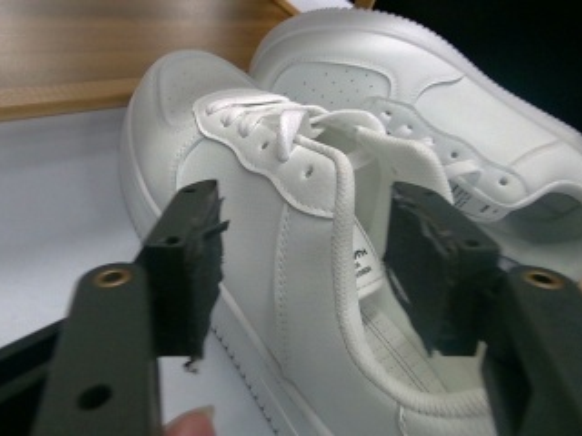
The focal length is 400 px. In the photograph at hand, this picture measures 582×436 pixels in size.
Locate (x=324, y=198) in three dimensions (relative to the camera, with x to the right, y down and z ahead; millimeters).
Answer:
(10, -6, 117)

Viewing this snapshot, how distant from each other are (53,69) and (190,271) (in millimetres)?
267

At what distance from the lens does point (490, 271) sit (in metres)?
0.080

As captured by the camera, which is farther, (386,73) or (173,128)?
(386,73)

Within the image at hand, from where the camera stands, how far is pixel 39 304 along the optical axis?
16.9cm

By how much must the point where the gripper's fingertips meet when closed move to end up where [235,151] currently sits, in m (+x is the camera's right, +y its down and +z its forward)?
(-0.030, -0.033, 0.047)

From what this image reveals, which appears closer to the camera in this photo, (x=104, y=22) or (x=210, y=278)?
(x=210, y=278)

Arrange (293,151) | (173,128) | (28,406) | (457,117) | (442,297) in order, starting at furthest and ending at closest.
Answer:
(457,117)
(173,128)
(293,151)
(442,297)
(28,406)

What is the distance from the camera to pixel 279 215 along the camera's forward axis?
132 mm

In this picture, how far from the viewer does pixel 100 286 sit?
0.071 meters

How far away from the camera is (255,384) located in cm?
16.2

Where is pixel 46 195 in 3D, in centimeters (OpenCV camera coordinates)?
(-13.2, -1.2, 20.6)

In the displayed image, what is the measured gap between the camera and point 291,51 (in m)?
0.249

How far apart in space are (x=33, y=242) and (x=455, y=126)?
240 millimetres

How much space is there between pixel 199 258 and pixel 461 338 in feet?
0.189

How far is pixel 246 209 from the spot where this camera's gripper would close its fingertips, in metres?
0.045

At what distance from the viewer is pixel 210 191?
0.099m

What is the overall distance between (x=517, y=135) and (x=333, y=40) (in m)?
0.127

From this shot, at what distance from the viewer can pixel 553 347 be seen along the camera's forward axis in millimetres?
59

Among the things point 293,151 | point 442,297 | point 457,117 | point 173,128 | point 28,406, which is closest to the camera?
point 28,406

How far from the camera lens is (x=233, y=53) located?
373 mm

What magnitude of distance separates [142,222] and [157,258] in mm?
128

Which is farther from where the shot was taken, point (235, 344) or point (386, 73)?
point (386, 73)

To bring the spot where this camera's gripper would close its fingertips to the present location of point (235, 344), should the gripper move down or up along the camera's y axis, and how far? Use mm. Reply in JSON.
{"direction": "down", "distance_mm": 47}

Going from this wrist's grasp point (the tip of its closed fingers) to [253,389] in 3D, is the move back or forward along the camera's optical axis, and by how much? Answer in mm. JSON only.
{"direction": "forward", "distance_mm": 52}

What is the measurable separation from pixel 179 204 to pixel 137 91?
0.483ft

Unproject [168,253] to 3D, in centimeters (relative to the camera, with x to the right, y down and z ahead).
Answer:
(-2.4, 0.7, 7.6)
